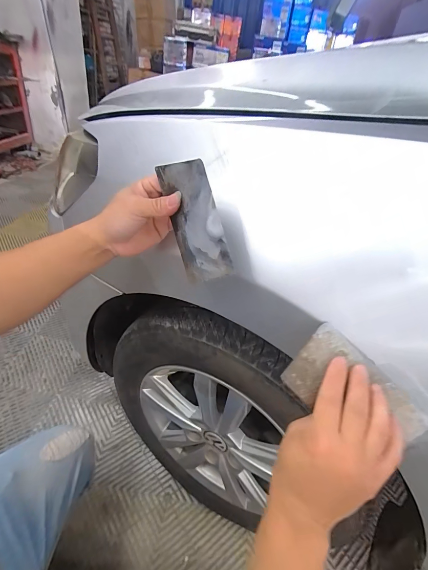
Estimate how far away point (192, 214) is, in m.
0.30
